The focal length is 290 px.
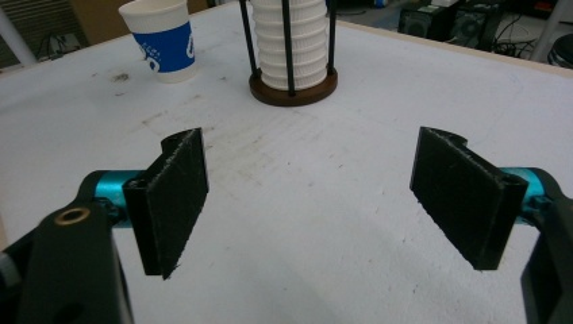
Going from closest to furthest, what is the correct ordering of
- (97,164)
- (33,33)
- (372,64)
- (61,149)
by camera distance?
(97,164) → (61,149) → (372,64) → (33,33)

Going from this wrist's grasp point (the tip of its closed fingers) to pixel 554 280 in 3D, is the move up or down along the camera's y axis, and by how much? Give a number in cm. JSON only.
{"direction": "down", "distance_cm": 1.8}

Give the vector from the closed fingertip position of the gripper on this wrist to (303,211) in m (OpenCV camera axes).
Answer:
(0.004, 0.030, 0.105)

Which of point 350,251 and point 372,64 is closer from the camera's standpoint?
point 350,251

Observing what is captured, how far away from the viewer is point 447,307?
0.161 meters

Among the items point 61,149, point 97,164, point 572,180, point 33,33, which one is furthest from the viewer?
point 33,33

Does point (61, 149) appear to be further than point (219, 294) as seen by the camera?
Yes

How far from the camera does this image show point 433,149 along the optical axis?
97 millimetres

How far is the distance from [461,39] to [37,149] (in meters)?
1.822

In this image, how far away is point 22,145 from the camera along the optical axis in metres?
0.313

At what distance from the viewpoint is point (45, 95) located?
399mm

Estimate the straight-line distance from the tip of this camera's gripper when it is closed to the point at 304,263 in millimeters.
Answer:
95

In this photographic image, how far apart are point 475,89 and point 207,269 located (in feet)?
1.072

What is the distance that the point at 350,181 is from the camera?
9.29 inches

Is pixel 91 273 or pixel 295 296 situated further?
pixel 295 296

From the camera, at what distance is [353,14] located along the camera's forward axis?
8.465 ft

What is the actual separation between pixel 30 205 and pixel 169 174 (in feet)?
0.818

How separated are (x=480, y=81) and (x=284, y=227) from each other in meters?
0.290

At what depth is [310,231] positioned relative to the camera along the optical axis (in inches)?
8.04

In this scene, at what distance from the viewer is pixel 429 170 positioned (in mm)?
100

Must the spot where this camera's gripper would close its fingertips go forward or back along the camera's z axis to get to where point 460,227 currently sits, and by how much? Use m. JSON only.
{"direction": "back", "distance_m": 0.029}

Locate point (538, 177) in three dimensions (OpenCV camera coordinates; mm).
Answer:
(70, 4, 80)

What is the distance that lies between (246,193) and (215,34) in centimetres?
39.9

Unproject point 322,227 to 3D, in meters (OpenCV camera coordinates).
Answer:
(0.025, 0.046, 0.206)

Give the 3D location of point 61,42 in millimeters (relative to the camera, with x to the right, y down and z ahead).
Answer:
(-1240, -657, 1607)

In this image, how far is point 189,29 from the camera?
14.66 inches

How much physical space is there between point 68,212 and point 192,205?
0.113ft
